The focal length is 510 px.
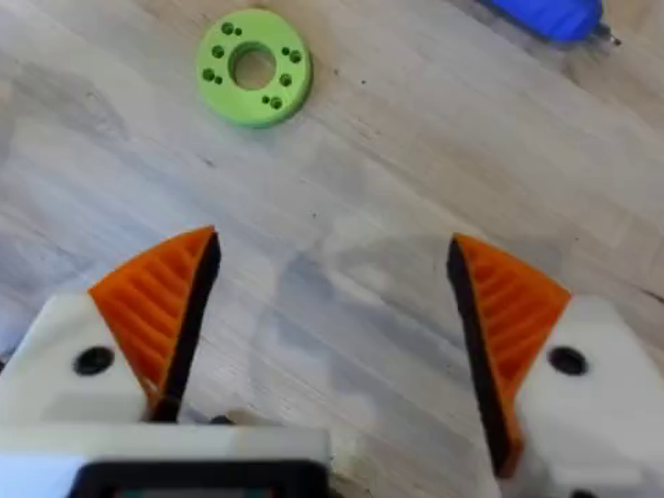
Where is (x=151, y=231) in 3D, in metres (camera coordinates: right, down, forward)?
(-0.150, -0.014, 0.416)

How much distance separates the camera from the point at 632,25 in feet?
1.313

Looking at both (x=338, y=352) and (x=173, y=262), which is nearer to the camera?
(x=173, y=262)

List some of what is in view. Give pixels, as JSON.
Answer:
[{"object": "orange wedge", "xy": [511, 311]}]

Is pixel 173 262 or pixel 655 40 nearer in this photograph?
pixel 173 262

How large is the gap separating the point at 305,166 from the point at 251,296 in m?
0.115

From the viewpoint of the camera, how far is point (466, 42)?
40.4 centimetres

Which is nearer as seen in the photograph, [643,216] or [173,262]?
[173,262]

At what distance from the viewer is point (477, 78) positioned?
40.5 cm

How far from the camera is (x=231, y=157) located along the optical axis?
16.21 inches

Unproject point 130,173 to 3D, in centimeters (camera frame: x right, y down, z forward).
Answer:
(-16.7, -6.2, 41.4)

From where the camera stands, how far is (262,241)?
0.414 meters

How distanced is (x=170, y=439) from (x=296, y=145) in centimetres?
32.3

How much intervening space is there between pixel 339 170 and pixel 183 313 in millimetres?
268

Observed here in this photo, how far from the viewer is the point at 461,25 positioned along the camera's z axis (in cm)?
40.3

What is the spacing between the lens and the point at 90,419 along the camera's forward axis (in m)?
0.120

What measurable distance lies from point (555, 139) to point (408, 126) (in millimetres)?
116

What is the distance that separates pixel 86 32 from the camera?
0.411m
